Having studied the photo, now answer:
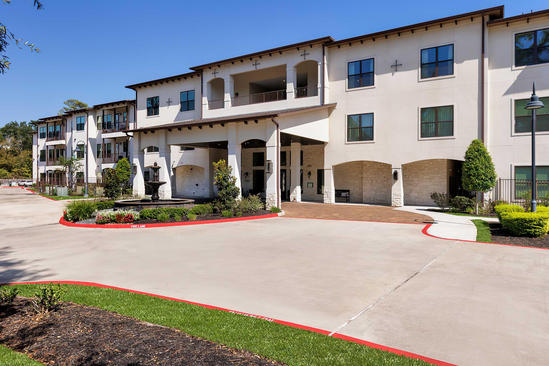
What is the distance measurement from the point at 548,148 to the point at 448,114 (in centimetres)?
551

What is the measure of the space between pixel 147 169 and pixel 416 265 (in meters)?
31.4

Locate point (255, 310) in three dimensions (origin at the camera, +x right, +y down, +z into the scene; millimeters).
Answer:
(-296, 2018, 5310)

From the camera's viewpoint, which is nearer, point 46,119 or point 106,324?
point 106,324

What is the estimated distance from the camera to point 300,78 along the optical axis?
2847cm

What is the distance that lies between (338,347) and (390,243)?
725cm

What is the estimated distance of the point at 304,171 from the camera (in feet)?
94.4

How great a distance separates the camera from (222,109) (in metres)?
28.4

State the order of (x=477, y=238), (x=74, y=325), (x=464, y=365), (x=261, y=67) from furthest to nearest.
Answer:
(x=261, y=67), (x=477, y=238), (x=74, y=325), (x=464, y=365)

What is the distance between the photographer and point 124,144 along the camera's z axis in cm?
3989

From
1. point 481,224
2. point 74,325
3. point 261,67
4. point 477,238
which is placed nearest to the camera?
point 74,325

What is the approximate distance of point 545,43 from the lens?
61.8 ft

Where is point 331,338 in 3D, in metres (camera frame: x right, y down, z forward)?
(0.73, 1.99, 4.28)

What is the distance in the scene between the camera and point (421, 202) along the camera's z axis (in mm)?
23511

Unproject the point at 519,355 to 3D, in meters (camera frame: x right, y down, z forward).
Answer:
(2.89, 2.04, 3.94)

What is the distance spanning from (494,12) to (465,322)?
2151 cm

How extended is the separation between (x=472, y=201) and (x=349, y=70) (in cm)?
1209

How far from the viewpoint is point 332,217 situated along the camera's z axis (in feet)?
56.5

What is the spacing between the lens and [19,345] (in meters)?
4.22

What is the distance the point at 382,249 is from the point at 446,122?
14.9 meters

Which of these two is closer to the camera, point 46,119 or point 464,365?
point 464,365

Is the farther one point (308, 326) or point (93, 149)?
point (93, 149)

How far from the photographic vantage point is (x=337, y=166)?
27.1 metres
